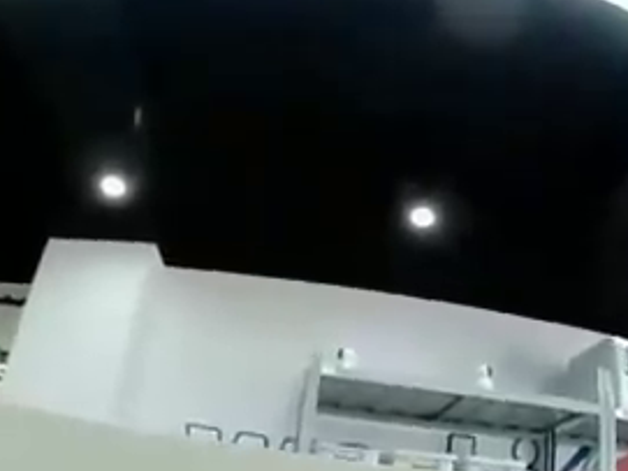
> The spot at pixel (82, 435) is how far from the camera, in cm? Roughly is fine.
12 cm
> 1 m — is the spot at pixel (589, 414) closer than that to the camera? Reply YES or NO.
NO
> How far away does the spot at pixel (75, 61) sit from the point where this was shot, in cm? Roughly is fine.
214 cm
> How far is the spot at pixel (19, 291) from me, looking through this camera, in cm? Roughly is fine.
324 cm
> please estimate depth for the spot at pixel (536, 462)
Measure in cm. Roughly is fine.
242 cm
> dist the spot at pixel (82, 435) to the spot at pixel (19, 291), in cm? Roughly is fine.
380 cm
